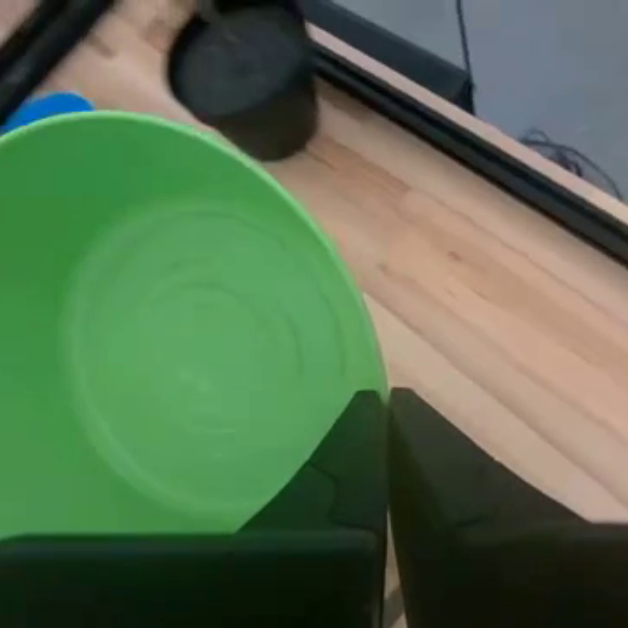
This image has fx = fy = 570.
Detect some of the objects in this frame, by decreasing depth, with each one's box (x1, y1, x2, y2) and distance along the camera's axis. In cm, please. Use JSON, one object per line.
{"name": "blue plastic object", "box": [0, 92, 94, 134], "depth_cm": 54.8}
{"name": "black cup", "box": [167, 2, 317, 160], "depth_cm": 43.9}

